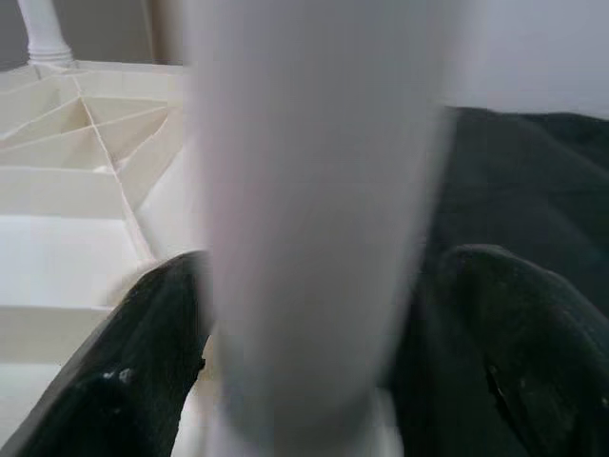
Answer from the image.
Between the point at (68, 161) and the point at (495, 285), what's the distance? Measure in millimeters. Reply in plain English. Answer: Taking depth into account, the point at (68, 161) and the point at (495, 285) are 294 mm apart.
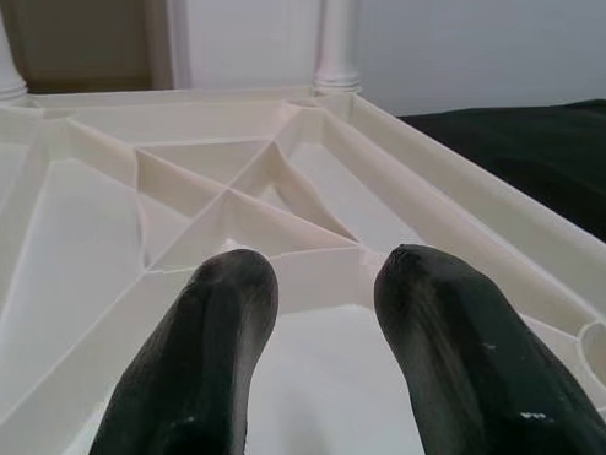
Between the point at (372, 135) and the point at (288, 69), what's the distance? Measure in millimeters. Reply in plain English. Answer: Taking depth into account, the point at (372, 135) and the point at (288, 69) are 155 mm apart.
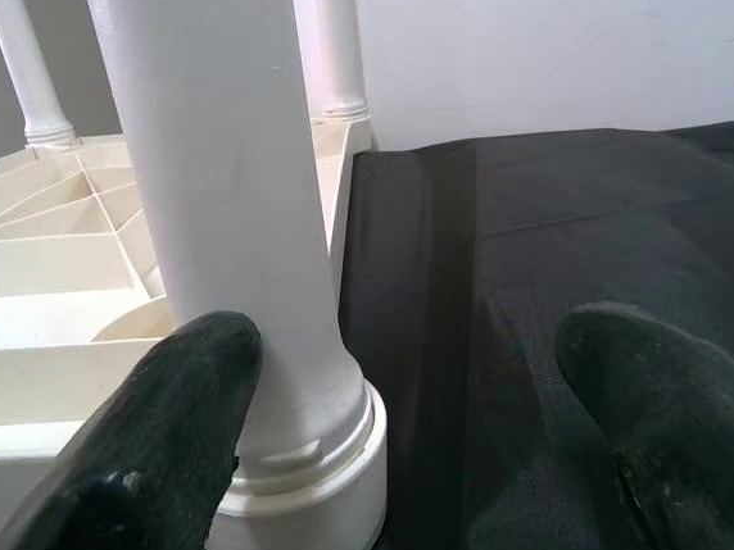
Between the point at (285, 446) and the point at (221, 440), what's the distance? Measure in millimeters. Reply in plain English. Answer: Taking depth into account, the point at (285, 446) and the point at (221, 440) are 33 mm apart.
